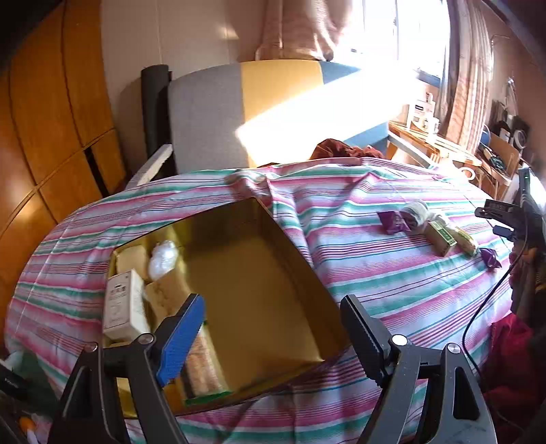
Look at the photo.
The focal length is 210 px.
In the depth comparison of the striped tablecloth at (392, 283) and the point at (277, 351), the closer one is the point at (277, 351).
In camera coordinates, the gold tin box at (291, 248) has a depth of 27.7 cm.
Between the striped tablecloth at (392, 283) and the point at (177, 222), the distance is 35.5 cm.
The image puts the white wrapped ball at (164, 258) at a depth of 29.5 cm.
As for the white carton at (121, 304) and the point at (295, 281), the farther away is the point at (295, 281).
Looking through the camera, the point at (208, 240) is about 35.8 cm away.
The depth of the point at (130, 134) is 100.8 cm.
